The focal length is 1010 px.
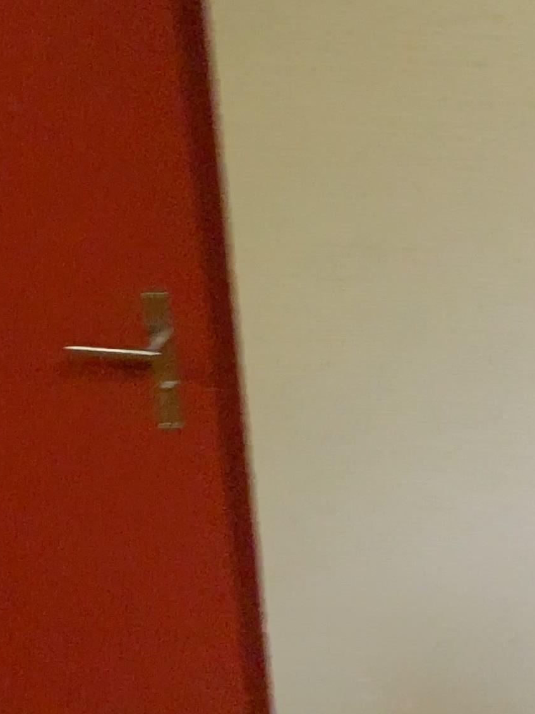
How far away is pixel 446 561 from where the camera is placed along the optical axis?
1.49 meters

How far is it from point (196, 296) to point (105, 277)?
136 millimetres

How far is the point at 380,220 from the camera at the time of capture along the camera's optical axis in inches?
51.9

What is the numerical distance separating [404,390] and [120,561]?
1.88 ft

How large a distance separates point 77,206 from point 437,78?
54 cm

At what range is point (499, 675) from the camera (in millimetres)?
1550

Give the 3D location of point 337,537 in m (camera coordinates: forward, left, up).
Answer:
(1.52, -0.11, -0.27)

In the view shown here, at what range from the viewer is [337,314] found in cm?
138

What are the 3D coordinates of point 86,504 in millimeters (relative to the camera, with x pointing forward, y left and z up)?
(1620, 288, -235)

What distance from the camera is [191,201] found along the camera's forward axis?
1.40 m

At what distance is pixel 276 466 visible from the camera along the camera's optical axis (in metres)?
1.51

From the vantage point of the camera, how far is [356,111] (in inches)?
50.1

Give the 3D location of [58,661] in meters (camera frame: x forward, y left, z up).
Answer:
(1.76, 0.36, -0.52)

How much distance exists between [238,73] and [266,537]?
2.32 feet

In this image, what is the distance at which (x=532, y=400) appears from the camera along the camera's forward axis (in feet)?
4.50

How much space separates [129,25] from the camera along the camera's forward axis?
1.32 metres
